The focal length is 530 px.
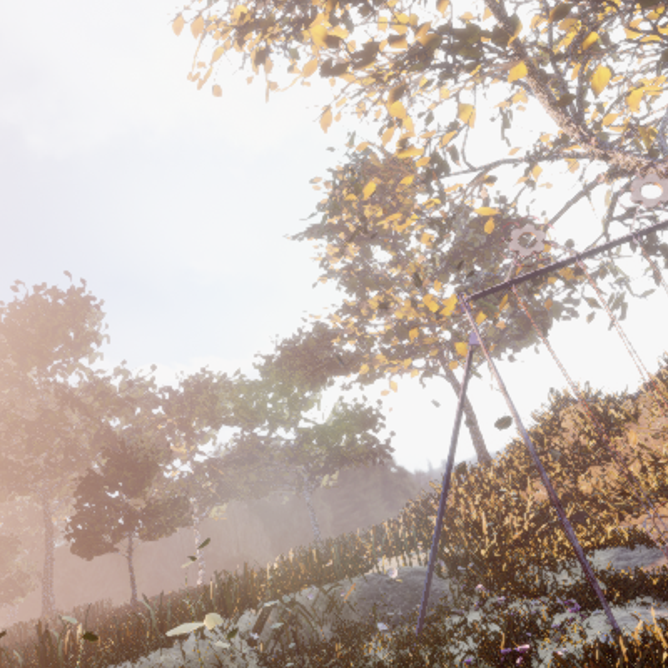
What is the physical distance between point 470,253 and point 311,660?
36329 mm

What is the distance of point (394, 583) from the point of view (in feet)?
50.6

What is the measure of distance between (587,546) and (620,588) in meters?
3.93

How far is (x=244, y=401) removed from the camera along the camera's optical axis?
4902 cm

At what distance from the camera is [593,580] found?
9.50 m

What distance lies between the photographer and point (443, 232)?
81.5 ft

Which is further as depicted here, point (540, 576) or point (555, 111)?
point (555, 111)

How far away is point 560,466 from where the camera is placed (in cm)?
2392

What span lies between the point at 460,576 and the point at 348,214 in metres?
37.4

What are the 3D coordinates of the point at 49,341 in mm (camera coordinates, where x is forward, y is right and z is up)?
(43929, -24997, -612)

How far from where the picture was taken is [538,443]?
2567 centimetres

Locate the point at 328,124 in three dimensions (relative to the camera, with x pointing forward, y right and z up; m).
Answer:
(23.43, -0.36, 9.54)

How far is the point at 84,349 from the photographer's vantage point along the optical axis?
45.4 meters

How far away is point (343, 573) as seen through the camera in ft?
55.7

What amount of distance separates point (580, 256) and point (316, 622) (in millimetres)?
10756

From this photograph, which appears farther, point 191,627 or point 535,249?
point 535,249

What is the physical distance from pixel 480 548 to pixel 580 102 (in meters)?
19.2

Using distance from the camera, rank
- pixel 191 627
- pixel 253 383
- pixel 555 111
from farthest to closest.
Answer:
pixel 253 383 > pixel 555 111 > pixel 191 627

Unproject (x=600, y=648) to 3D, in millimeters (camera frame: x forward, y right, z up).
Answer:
(7479, 3114, -3730)

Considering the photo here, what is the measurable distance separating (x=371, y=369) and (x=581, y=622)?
36.8m

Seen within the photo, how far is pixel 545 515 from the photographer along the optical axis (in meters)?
22.6

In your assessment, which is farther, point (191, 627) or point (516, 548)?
point (516, 548)

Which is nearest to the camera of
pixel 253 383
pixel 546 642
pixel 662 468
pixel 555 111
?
pixel 546 642
